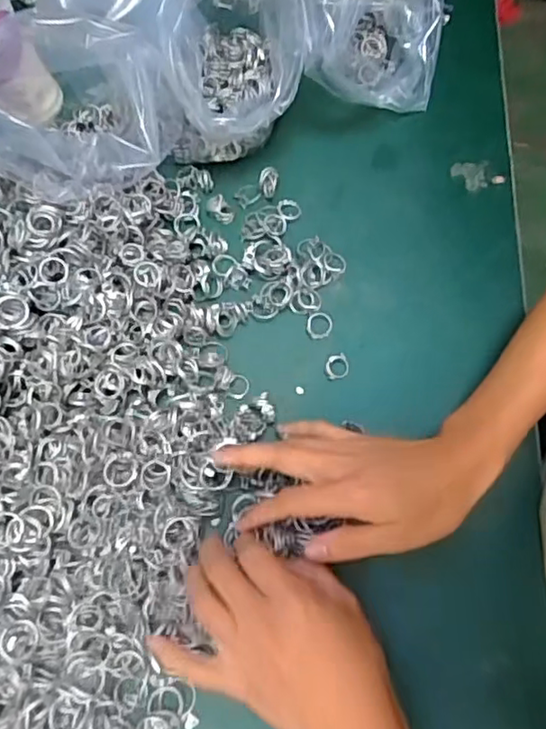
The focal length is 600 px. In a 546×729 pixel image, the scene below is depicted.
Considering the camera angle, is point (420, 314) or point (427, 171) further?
point (427, 171)

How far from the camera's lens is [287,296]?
0.474 metres

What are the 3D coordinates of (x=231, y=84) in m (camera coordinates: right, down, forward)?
(-0.036, -0.250, 0.520)

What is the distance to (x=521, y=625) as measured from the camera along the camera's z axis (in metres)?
0.374

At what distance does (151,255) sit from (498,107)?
34.0 cm

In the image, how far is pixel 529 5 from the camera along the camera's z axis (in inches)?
59.09

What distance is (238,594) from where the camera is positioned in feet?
1.116

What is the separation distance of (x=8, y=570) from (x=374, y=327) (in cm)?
29.1

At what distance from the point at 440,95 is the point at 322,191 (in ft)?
0.502

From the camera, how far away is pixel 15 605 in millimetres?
393

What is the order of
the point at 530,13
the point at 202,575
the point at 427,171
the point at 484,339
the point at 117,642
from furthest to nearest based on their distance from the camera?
the point at 530,13
the point at 427,171
the point at 484,339
the point at 117,642
the point at 202,575

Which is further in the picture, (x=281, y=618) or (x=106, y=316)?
(x=106, y=316)

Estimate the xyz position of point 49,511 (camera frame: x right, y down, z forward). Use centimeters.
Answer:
(-14.2, 9.2, 41.7)

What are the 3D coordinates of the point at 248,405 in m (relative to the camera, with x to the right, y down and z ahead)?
(-0.016, 0.028, 0.446)

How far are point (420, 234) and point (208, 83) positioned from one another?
23.2 cm

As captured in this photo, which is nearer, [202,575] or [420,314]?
[202,575]

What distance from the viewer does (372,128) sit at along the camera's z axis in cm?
52.3

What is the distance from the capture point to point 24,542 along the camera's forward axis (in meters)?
0.407

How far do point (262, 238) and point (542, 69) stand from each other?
4.199ft

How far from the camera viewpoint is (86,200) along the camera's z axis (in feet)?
1.519

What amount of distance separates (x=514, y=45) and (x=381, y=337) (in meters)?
1.369

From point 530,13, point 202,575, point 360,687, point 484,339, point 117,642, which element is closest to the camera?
point 360,687

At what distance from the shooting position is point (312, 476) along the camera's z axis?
0.365 metres
